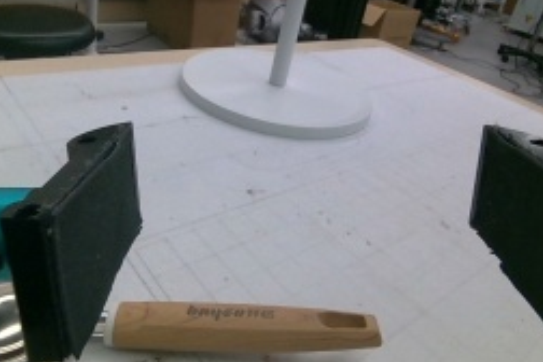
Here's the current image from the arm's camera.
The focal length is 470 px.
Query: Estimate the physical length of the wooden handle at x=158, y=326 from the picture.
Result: 11.8 cm.
